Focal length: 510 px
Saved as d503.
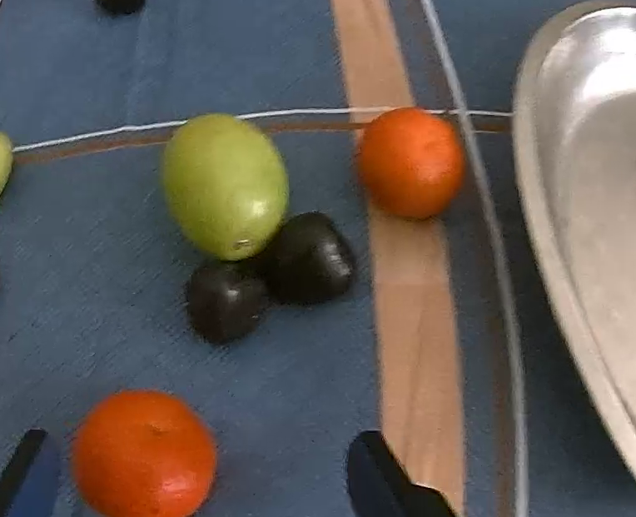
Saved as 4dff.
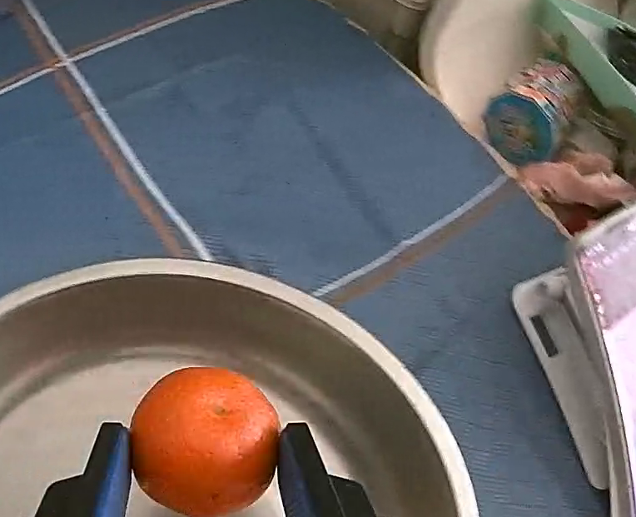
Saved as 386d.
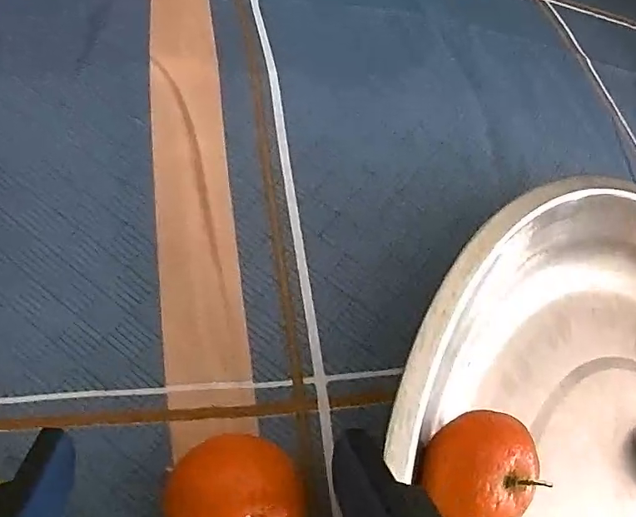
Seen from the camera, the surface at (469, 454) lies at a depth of 4.9 in.
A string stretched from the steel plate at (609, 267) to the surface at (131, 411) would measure 7.4 in.
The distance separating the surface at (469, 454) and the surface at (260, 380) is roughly 2.5 in.
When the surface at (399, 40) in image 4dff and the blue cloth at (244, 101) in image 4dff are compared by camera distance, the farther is the surface at (399, 40) in image 4dff.
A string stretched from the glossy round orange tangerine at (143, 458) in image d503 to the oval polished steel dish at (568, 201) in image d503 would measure 6.7 in.
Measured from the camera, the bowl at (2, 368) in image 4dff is 6.7 in away.
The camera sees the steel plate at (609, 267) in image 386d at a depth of 7.4 in.
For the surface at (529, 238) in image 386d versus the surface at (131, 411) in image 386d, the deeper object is the surface at (529, 238) in image 386d.
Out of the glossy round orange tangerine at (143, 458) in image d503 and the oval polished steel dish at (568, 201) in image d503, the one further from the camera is the oval polished steel dish.
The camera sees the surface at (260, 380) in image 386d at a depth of 5.8 in.
